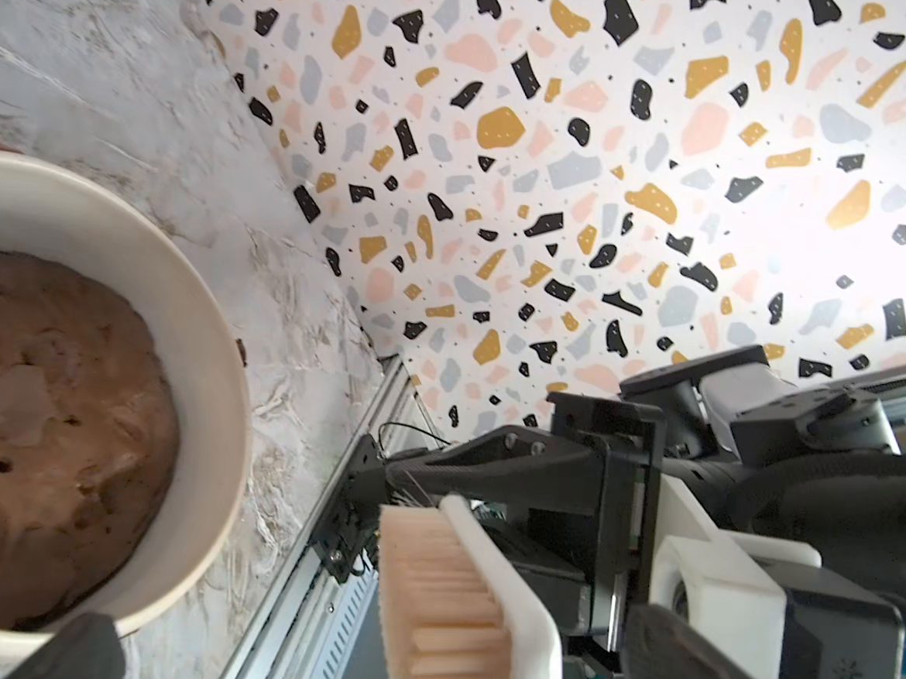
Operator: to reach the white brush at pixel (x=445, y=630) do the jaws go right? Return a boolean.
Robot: True
